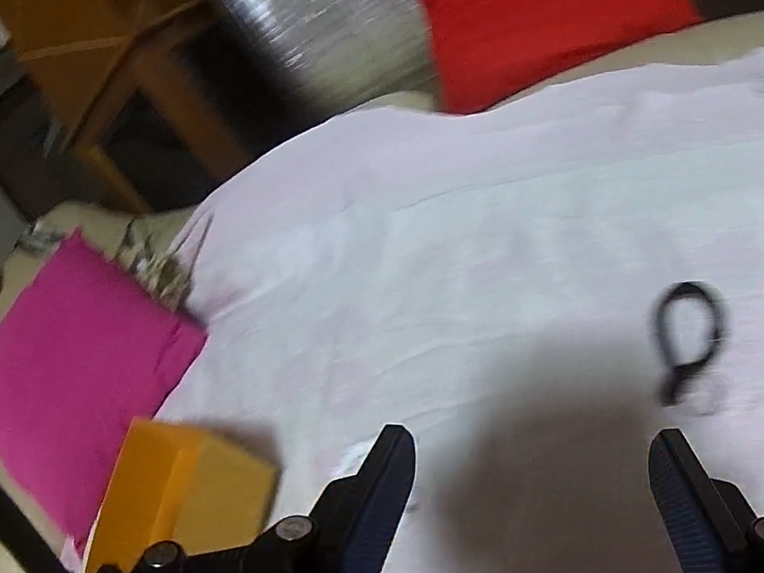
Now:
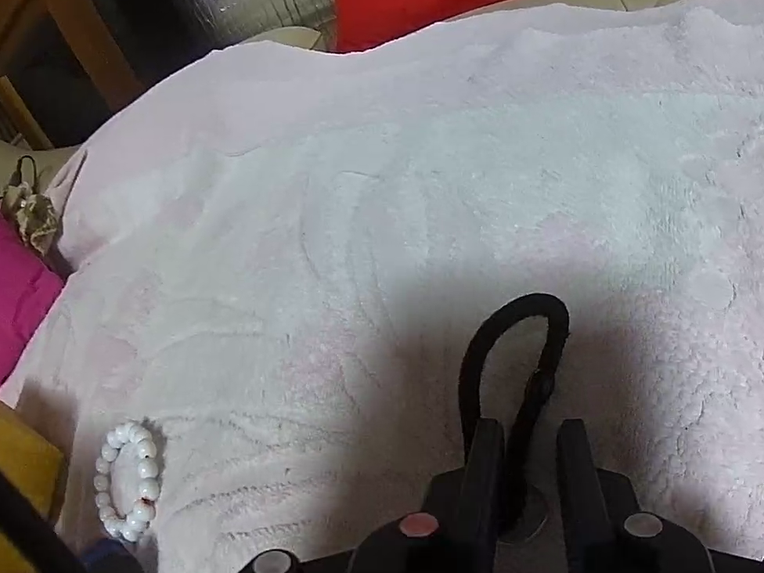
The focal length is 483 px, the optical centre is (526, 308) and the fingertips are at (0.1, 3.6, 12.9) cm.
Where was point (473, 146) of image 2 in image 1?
[638, 189]
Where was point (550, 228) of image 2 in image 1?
[723, 244]
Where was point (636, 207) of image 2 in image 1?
out of view
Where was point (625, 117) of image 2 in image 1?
[743, 158]
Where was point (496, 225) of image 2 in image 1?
[686, 245]
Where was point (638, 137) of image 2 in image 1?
[757, 173]
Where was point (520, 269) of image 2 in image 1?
[710, 272]
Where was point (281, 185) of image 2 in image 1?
[472, 228]
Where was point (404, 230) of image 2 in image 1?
[611, 254]
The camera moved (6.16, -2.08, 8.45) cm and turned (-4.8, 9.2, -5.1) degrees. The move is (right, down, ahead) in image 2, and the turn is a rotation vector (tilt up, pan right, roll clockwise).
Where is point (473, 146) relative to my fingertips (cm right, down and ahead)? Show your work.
Match in image 1: (638, 189)
Lens distortion: too large to triangulate
Estimated depth ≈ 22.8 cm
Right of the camera ≈ -2.6 cm
Down from the camera ≈ -8.0 cm
Offset = (right, down, depth) - fingertips = (-2.6, -8.0, 22.8) - (0.1, 3.6, 12.9) = (-2.7, -11.6, 9.9) cm
Between the fingers? no
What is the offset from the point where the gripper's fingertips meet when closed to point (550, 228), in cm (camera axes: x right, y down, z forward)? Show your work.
Match in image 1: (723, 244)
Lens distortion: too large to triangulate
Estimated depth ≈ 17.9 cm
Right of the camera = (x - centre x) × depth / focal length = (550 - 526) × 17.9 / 483 = 0.9 cm
Down from the camera = (y - centre y) × depth / focal length = (228 - 308) × 17.9 / 483 = -3.0 cm
Offset = (right, down, depth) - fingertips = (0.9, -3.0, 17.9) - (0.1, 3.6, 12.9) = (0.8, -6.6, 5.0) cm
Between the fingers? no
